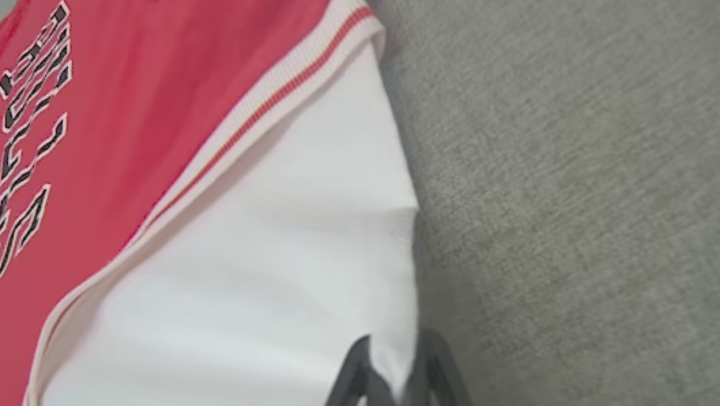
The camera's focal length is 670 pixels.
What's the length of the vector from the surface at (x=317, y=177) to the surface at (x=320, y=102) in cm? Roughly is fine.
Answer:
2 centimeters
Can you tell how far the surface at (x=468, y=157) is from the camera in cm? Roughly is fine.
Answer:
13 centimeters
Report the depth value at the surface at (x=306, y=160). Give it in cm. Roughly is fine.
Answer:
16 centimeters
